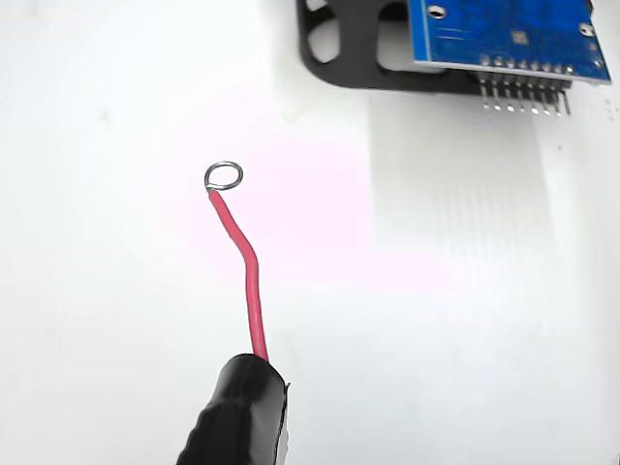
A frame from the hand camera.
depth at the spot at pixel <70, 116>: 36.3 centimetres.
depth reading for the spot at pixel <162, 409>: 27.8 centimetres.
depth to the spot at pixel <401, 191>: 32.5 centimetres.
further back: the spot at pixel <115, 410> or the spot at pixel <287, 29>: The spot at pixel <287, 29>.
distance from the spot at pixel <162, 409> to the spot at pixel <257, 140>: 14.7 centimetres.
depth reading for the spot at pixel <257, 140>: 34.4 centimetres.
